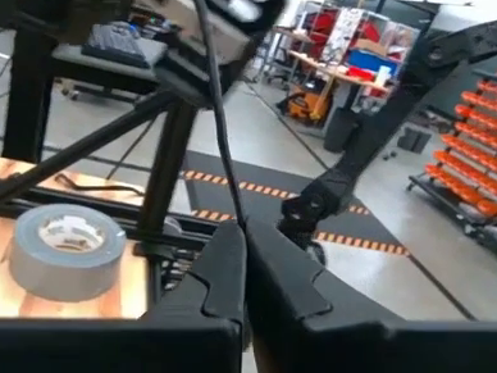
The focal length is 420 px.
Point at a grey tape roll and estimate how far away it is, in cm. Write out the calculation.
Location: (69, 239)
Endpoints: (13, 242), (119, 263)
Apparent span = √((119 − 13)² + (263 − 242)²) = 108 px
Physical span ≈ 12.6 cm
Depth = focal length × physical span / apparent span = 420 × 12.6 / 108 = 49.0 cm
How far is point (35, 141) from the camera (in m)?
1.03
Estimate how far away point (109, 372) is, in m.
0.04
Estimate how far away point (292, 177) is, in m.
3.25
